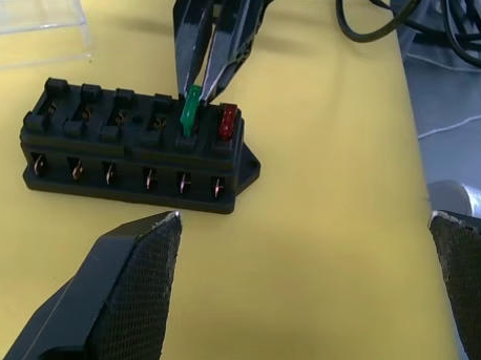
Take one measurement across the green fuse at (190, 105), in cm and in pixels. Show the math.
Actual span ~ 2.2 cm
Opposite edges: (183, 135), (196, 84)
Apparent span = sqrt((196 - 183)**2 + (135 - 84)**2) = 53 px
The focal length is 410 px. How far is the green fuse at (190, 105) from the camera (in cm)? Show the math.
Depth = focal length * actual span / apparent span = 410 * 2.2 / 53 = 17.0 cm
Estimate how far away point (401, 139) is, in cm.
23.4
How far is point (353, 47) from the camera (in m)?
0.283
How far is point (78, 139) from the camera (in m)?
0.168
